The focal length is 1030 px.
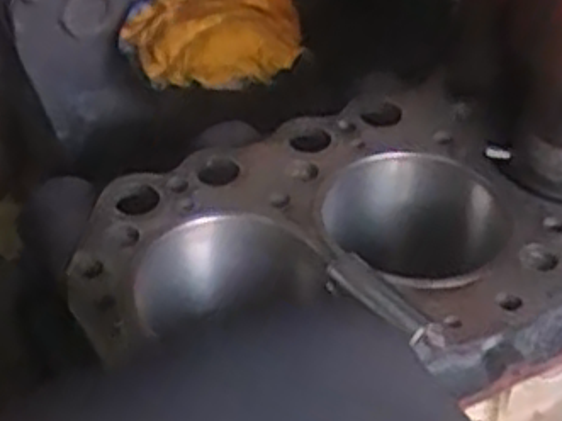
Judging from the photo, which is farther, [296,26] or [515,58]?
[296,26]

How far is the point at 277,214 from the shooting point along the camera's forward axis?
53.8 cm

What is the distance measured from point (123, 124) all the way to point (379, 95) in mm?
344

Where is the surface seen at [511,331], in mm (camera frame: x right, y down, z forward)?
(106, 56, 489)

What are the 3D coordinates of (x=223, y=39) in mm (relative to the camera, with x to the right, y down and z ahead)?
(-46, -137, 825)

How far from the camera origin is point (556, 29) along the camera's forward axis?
1.629 ft

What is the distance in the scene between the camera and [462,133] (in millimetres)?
597

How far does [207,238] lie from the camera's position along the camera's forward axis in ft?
1.707

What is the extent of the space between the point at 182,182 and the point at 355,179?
92mm

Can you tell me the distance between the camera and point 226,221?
528 mm

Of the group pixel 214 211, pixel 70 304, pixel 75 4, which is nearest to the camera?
pixel 70 304

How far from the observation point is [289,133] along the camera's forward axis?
60.3 cm

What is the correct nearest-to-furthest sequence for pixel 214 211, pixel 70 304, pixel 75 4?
pixel 70 304 → pixel 214 211 → pixel 75 4

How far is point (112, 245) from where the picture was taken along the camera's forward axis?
1.718 feet

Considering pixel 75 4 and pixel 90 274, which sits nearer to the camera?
pixel 90 274

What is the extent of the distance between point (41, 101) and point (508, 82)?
42.3 centimetres

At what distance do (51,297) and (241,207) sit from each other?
0.356 feet

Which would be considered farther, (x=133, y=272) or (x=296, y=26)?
(x=296, y=26)

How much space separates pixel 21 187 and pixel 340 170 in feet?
1.850

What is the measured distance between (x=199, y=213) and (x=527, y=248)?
163 mm

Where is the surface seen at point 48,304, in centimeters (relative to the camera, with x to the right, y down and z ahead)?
(-11.7, 4.8, 51.6)

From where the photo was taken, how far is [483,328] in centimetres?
49.0

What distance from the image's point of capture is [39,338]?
21.06 inches
